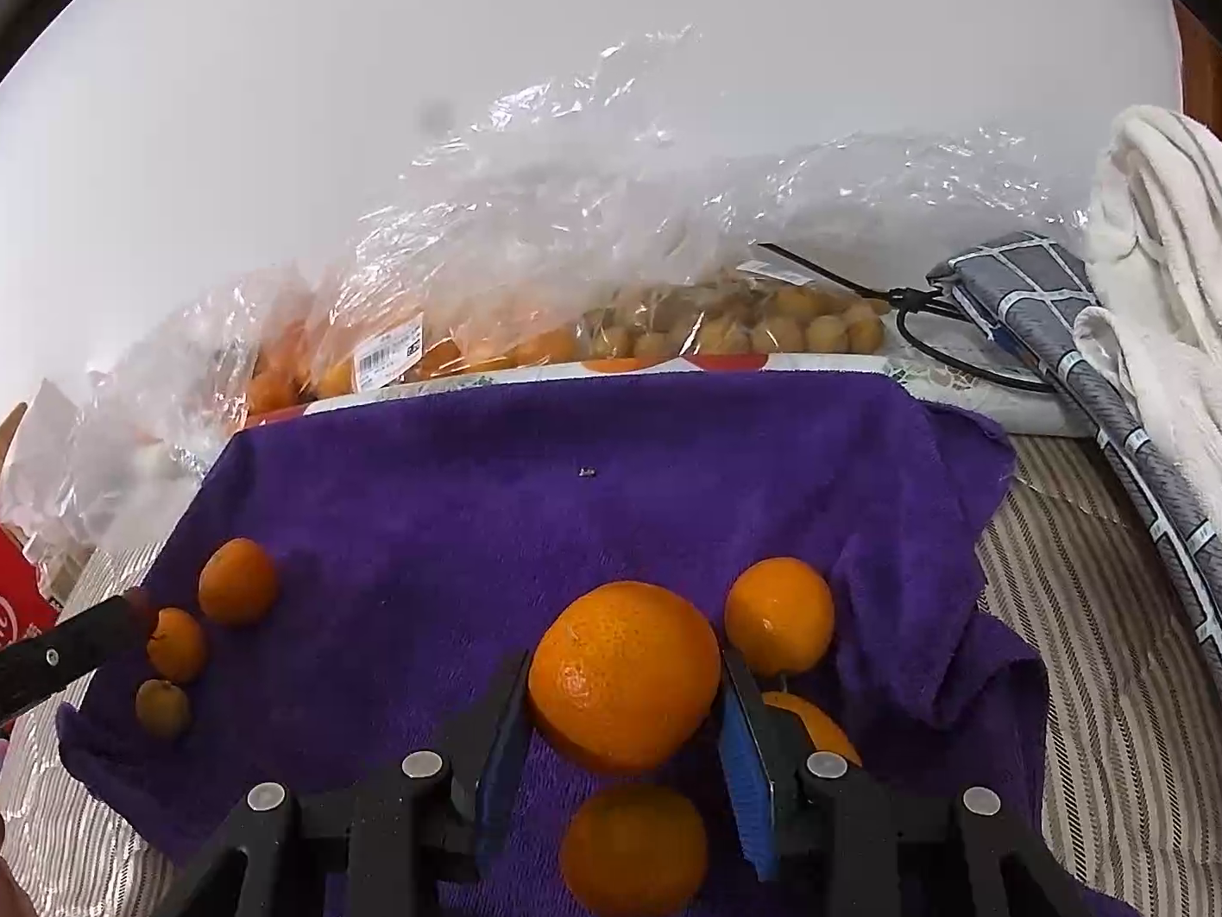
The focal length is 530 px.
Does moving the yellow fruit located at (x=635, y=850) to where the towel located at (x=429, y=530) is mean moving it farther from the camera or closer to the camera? farther
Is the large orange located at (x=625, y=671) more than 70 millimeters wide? No.
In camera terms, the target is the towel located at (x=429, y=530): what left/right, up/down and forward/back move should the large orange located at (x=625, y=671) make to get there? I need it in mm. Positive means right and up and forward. [-81, 26, 113]
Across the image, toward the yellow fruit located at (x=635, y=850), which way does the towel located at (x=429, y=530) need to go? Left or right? right
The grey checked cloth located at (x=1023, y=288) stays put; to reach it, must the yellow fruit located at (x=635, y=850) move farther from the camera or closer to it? farther
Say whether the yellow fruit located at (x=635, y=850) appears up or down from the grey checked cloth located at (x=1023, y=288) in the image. down
